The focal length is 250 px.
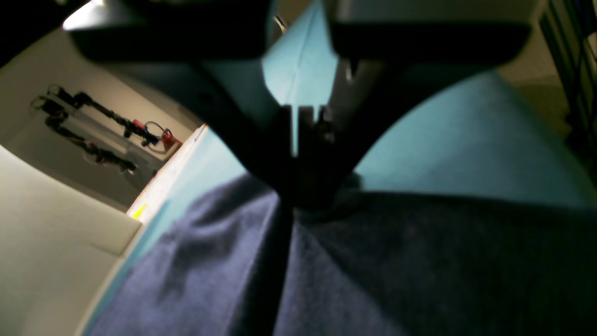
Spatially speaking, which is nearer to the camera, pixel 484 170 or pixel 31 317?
pixel 484 170

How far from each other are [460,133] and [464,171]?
2.4 centimetres

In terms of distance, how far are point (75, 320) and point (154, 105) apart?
14.375ft

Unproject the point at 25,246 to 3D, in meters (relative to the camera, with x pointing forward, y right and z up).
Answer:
(0.533, -0.597, -0.172)

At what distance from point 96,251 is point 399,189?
78.0cm

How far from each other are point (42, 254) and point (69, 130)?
49.10 inches

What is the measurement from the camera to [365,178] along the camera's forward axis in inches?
5.58

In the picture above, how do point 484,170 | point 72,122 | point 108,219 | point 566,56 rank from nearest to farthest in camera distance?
1. point 484,170
2. point 566,56
3. point 108,219
4. point 72,122

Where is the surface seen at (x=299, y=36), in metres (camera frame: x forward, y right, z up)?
(0.611, 0.002, 0.322)

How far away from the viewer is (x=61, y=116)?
142.1cm

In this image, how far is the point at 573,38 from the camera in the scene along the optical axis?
0.438 metres

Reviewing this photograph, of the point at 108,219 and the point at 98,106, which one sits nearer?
the point at 108,219

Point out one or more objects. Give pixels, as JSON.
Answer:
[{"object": "shirt", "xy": [373, 270]}]

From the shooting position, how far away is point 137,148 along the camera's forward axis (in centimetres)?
176.9

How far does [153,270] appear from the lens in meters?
0.326

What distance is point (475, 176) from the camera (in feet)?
0.328

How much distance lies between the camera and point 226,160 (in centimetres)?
42.2

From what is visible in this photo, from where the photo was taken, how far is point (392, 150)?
5.59 inches
